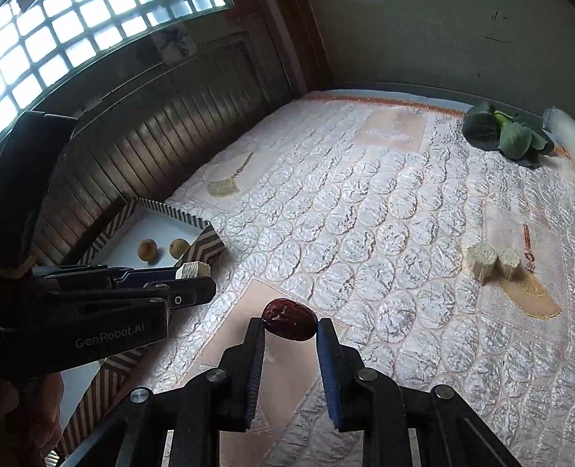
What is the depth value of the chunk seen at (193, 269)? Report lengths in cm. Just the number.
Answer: 17.4
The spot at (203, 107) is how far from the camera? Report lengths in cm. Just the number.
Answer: 45.5
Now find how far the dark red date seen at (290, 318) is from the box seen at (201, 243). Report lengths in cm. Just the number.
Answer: 15.3
